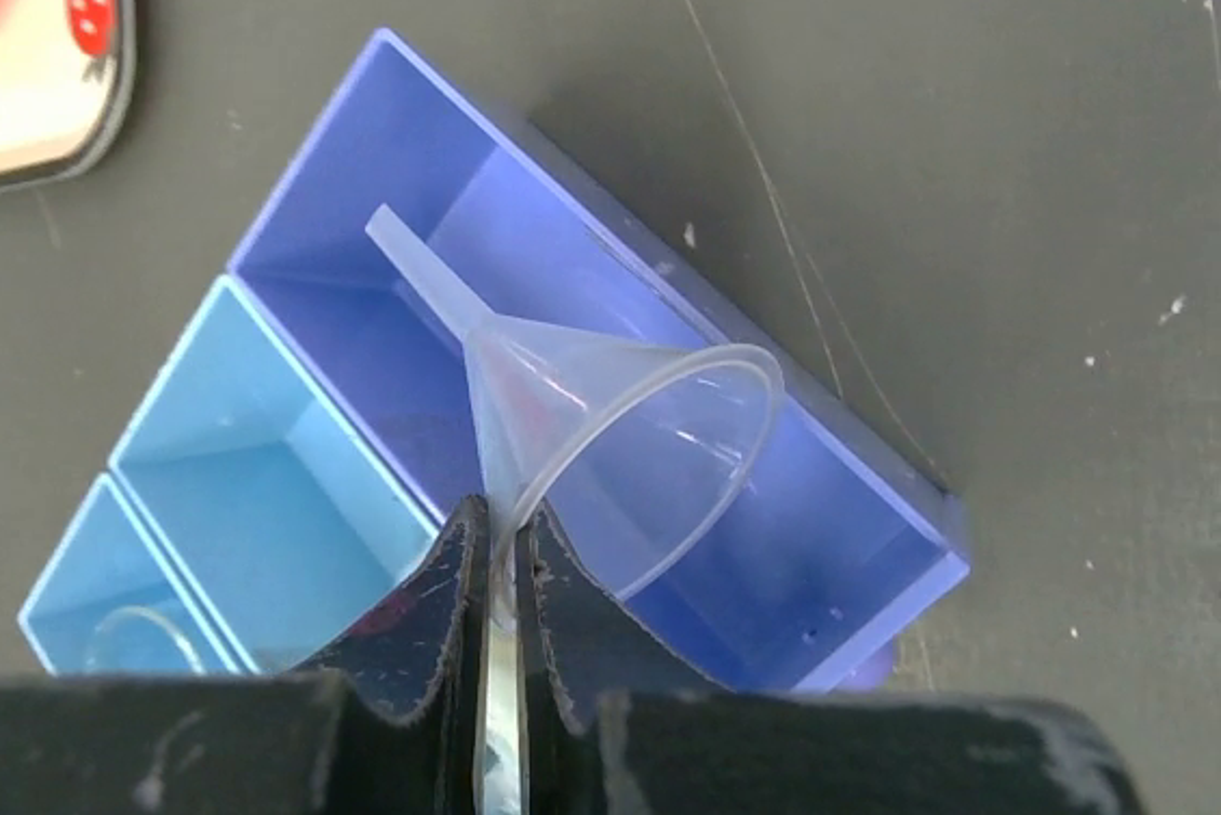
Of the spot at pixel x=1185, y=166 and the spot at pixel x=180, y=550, the spot at pixel x=180, y=550 is higher.
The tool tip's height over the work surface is 10.3 centimetres.
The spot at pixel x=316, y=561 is 2.7 centimetres above the work surface.
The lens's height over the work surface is 23.2 centimetres.
